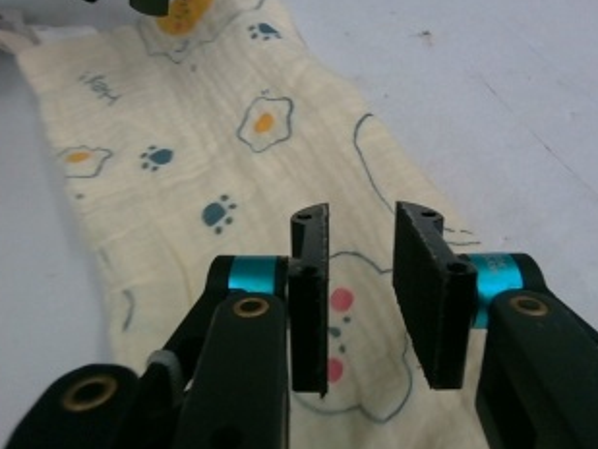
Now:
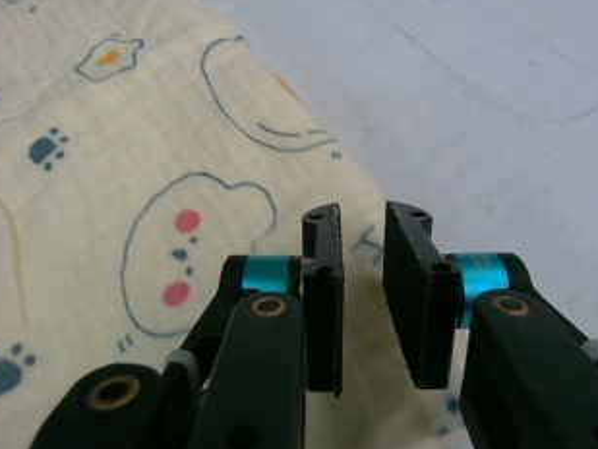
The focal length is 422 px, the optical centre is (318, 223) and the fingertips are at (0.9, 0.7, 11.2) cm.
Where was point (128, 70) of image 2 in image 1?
[284, 141]
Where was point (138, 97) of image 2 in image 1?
[294, 169]
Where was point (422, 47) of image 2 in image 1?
[562, 162]
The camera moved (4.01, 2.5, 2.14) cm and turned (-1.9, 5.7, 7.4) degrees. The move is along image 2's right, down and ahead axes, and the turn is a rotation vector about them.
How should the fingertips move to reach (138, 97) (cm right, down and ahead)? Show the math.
In image 1: (294, 169)
Lens distortion: small
Corrected for the turn = (294, 169) rotated by (1.9, -5.7, -7.4) degrees = (244, 160)
Disparity in x = 244 - 138 = 106 px
Pixels from centre = 244 - 318 = -74 px
Depth = (focal length * move right - pixels from centre * move ahead) / disparity = (422 * 4.01 - (-74) * 2.14) / 106 = (1692.22 - (-158.36)) / 106 = 1850.58 / 106 = 17.5 cm
Right of the camera = (x - centre x) * depth / focal length = (138 - 318) * 17.5 / 422 = -7.5 cm
Down from the camera = (y - centre y) * depth / focal length = (97 - 223) * 17.5 / 422 = -5.2 cm
Offset = (right, down, depth) - fingertips = (-7.5, -5.2, 17.5) - (0.9, 0.7, 11.2) = (-8.4, -5.9, 6.3) cm
Between the fingers? no
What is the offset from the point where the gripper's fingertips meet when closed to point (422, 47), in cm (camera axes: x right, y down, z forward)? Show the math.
In image 1: (562, 162)
Lens distortion: small
Corrected for the turn = (562, 162) rotated by (1.9, -5.7, -7.4) degrees = (500, 124)
Disparity in x = 500 - 422 = 78 px
Pixels from centre = 500 - 318 = 182 px
Depth = (focal length * move right - pixels from centre * move ahead) / disparity = (422 * 4.01 - 182 * 2.14) / 78 = (1692.22 - 389.48) / 78 = 1302.74 / 78 = 16.7 cm
Right of the camera = (x - centre x) * depth / focal length = (422 - 318) * 16.7 / 422 = 4.1 cm
Down from the camera = (y - centre y) * depth / focal length = (47 - 223) * 16.7 / 422 = -7.0 cm
Offset = (right, down, depth) - fingertips = (4.1, -7.0, 16.7) - (0.9, 0.7, 11.2) = (3.2, -7.7, 5.5) cm
Between the fingers? no
